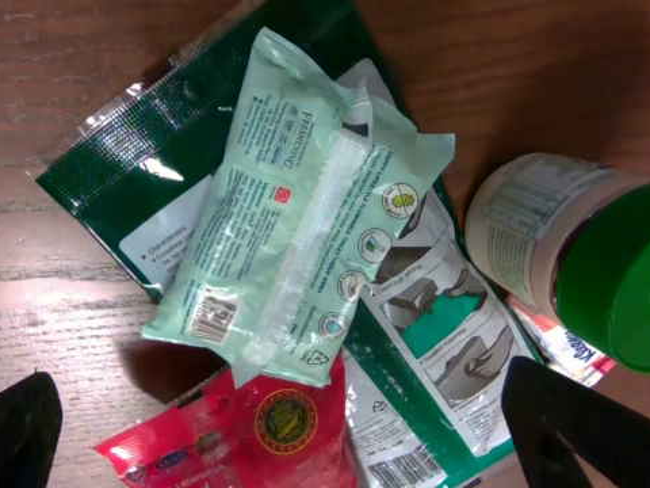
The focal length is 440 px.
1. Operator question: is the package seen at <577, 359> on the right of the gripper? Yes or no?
yes
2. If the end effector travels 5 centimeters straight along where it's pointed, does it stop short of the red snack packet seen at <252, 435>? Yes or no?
yes
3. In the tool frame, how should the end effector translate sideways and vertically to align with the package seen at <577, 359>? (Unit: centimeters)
16.9 centimeters right / 8.8 centimeters down
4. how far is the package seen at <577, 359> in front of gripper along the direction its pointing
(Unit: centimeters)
12.2 centimeters
